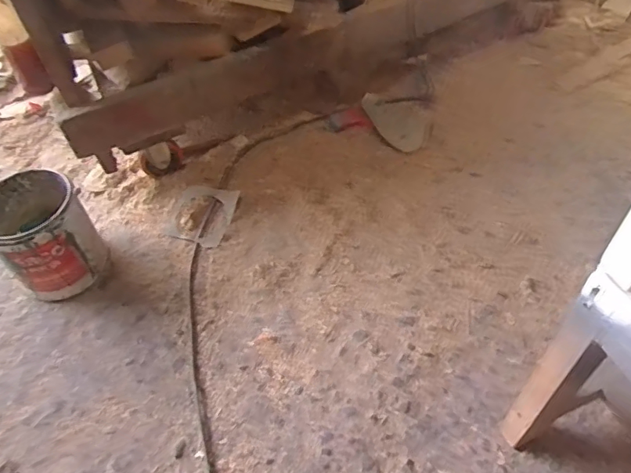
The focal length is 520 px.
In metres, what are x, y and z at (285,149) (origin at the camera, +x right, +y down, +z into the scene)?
(-0.071, -0.206, 1.224)

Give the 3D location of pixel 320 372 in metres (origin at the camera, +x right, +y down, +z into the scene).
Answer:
(0.009, 0.238, 0.922)

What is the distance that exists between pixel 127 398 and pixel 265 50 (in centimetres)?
75.8

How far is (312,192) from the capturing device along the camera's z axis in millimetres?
1174

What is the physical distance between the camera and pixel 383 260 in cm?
105.5

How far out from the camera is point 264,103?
50.94 inches

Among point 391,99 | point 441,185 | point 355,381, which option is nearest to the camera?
point 355,381

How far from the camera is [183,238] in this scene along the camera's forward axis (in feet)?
3.729

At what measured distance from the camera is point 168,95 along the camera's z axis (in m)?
1.122

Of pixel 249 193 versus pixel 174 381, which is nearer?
pixel 174 381

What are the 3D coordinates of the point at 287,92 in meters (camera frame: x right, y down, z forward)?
(-0.070, -0.363, 1.303)

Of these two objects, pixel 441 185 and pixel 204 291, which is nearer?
pixel 204 291

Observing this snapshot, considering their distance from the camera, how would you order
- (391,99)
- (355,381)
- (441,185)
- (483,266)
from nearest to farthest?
(355,381), (483,266), (441,185), (391,99)

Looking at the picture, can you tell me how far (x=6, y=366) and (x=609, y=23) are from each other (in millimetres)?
1662

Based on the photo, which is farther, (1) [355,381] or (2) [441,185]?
(2) [441,185]

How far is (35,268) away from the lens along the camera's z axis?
992 mm

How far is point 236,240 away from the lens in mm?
1118

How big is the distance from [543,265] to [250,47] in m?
0.740

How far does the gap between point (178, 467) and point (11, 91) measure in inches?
51.04

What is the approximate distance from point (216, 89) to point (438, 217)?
55.4cm

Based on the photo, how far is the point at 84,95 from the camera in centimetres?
109.4

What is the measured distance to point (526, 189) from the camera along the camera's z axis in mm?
1153

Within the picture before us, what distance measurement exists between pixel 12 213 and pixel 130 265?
0.259m
